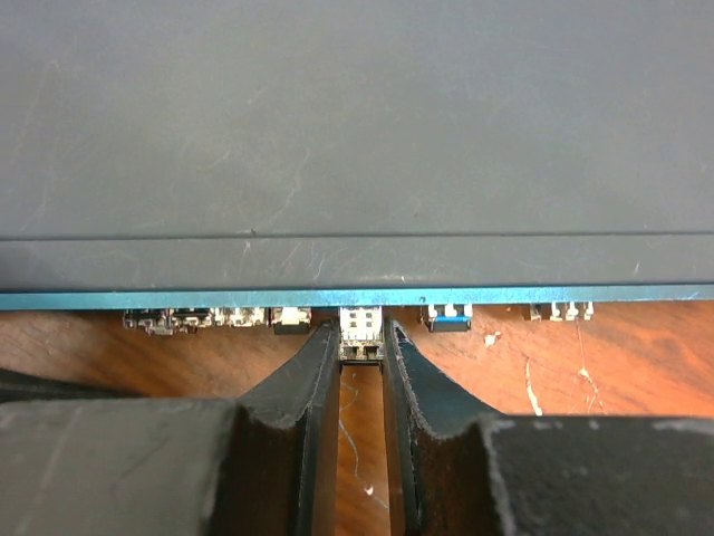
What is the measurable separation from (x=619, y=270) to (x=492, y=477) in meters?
0.124

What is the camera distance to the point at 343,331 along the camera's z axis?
0.135 m

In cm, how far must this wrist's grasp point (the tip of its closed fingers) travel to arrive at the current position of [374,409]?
3.7

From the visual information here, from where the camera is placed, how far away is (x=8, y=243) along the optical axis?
0.125 m

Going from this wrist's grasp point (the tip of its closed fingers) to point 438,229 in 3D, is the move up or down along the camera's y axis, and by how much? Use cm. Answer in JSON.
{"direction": "up", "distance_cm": 3.2}

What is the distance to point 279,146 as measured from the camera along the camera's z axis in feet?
0.437

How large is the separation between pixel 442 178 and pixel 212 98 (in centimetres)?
7.5

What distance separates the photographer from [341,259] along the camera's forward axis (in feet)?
0.425

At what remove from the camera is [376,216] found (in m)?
0.132

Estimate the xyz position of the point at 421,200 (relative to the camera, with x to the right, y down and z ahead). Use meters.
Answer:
(0.017, -0.023, 0.133)

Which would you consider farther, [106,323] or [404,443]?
[106,323]

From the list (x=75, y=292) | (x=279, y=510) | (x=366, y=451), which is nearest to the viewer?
(x=279, y=510)

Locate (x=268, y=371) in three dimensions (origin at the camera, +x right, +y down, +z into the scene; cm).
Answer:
(-3.7, 3.6, 16.6)

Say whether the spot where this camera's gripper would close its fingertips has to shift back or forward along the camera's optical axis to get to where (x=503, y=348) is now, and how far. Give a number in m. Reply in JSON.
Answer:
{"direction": "forward", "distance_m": 0.021}

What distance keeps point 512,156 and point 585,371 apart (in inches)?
3.58

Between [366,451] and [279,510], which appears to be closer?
[279,510]

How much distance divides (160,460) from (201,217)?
108 mm

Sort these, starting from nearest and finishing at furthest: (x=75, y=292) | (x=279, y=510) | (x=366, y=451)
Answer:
(x=279, y=510)
(x=75, y=292)
(x=366, y=451)

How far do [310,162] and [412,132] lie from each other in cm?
3.3

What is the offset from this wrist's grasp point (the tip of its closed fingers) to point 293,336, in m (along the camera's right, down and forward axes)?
(-0.026, 0.006, 0.018)

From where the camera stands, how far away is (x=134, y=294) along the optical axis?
12.5cm

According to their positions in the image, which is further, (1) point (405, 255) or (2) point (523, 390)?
(2) point (523, 390)

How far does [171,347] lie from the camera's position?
165 mm

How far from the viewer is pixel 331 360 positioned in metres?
0.105

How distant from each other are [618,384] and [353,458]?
107 mm

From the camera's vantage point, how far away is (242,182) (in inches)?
5.17

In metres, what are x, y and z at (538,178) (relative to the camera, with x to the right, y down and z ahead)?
(0.054, -0.030, 0.136)
